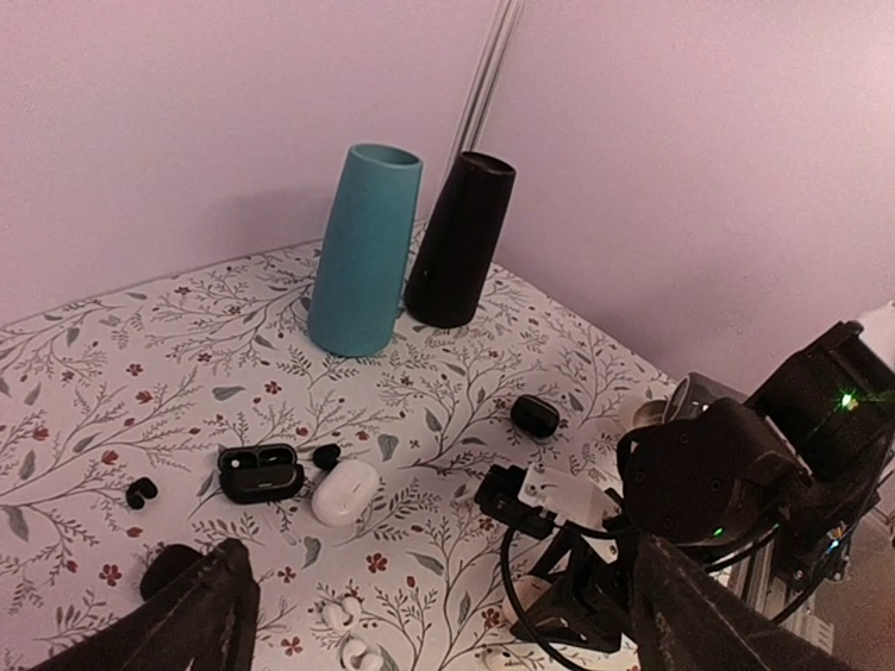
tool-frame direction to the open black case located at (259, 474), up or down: Down.
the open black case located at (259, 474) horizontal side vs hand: Left.
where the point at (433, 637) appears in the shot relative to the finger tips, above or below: Below.
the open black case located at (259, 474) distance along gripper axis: 19 cm.
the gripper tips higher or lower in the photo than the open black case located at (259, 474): Lower.
